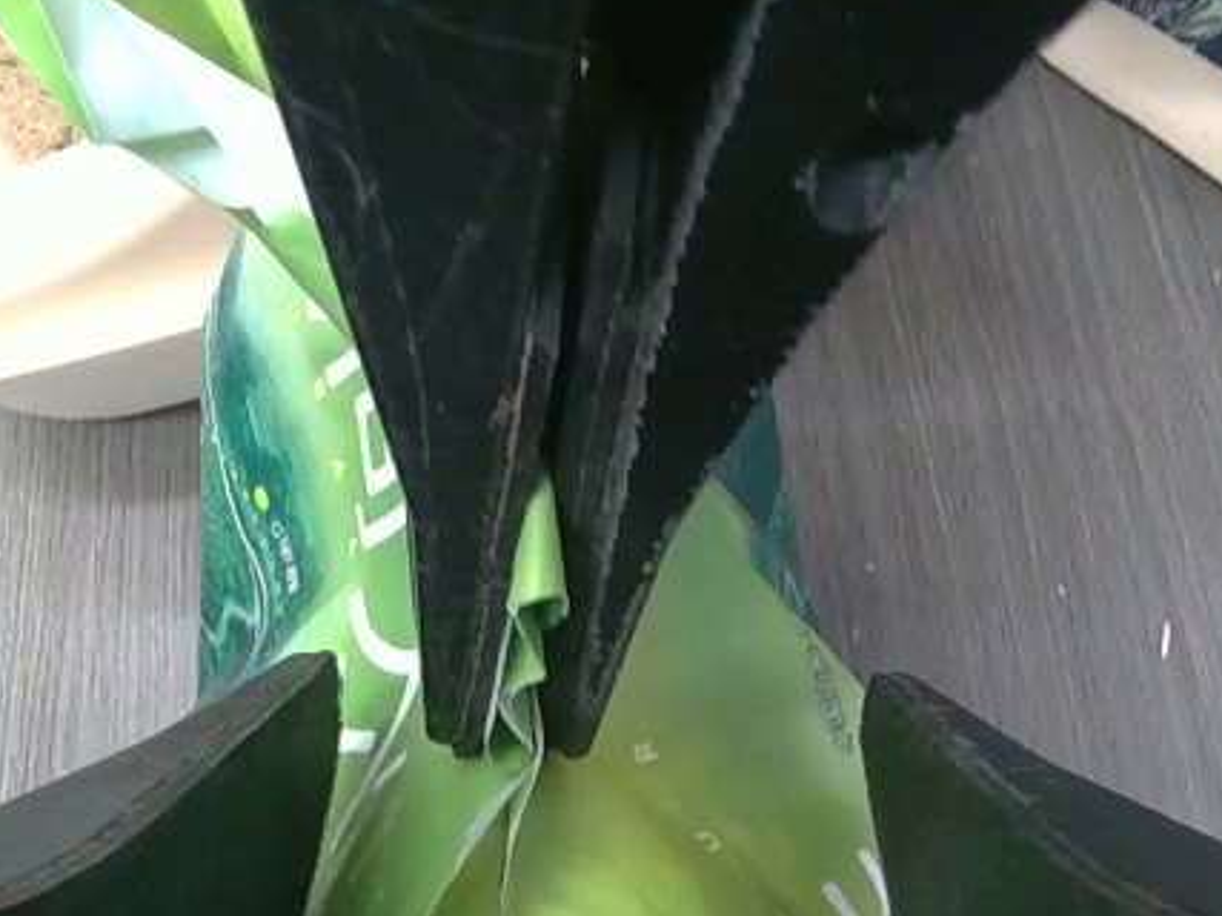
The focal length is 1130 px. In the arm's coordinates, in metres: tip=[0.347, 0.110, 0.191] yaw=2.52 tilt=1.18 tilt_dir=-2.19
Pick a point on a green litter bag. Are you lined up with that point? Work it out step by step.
Green litter bag: at (513, 897)
Where the gripper would land, going straight down: (595, 695)
Gap right in the picture ~ -0.007 m
Gap up in the picture ~ -0.026 m
Picture right, in the arm's axes = (cos(yaw), sin(yaw)) = (cos(2.52), sin(2.52)) = (-0.813, 0.582)
Picture up, in the arm's axes = (-sin(yaw), cos(yaw)) = (-0.582, -0.813)
Move = gap right * picture right + gap up * picture up = -0.007 * (-0.813, 0.582) + (-0.026) * (-0.582, -0.813) = (0.021, 0.017) m
New position = tip + move = (0.347, 0.110) + (0.021, 0.017) = (0.368, 0.127) m
Distance to move = sqrt(0.021**2 + 0.017**2) = 0.027 m
Lined up (within 0.02 m)? 0.027 >= 0.02, so no
